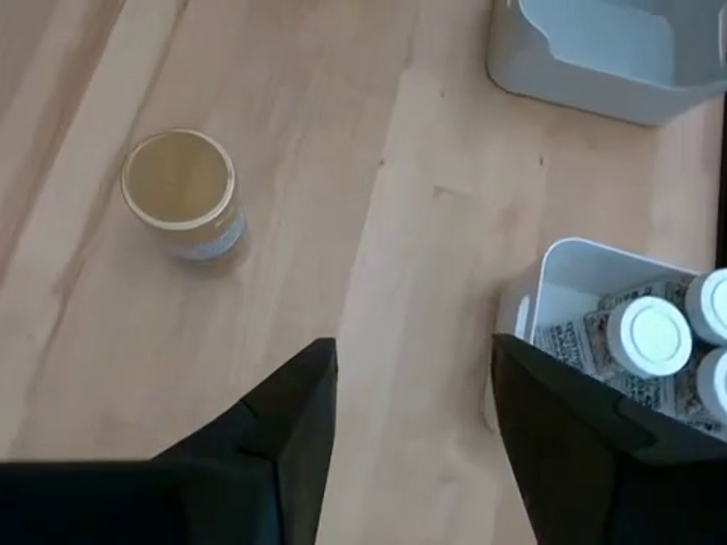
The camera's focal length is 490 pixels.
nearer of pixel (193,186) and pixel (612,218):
pixel (193,186)
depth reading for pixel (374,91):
41.1 cm
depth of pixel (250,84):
39.7 cm
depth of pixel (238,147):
38.3 cm
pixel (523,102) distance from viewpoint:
42.8 cm
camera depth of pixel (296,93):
40.0 cm
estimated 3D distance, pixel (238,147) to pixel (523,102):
24.7 cm
